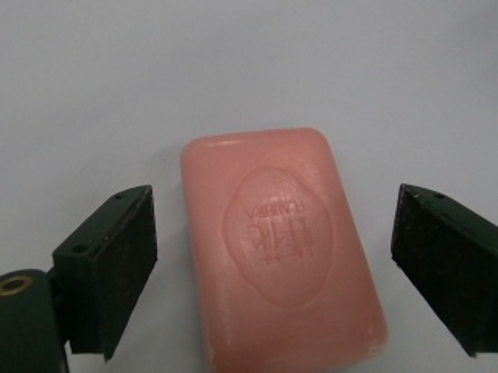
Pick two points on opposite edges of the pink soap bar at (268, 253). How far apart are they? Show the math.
Physical span ≈ 5.1 cm
Opposite edges: (194, 263), (358, 242)
Apparent span = sqrt((358 - 194)^2 + (263 - 242)^2) = 165 px
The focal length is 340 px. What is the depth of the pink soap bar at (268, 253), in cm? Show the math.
Distance = focal length * physical span / apparent span = 340 * 5.1 / 165 = 10.5 cm
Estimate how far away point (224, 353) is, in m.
0.092
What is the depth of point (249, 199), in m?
0.107
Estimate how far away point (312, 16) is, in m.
0.182
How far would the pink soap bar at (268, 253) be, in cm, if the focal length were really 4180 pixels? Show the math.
Distance = focal length * physical span / apparent span = 4180 * 5.1 / 165 = 129.2 cm
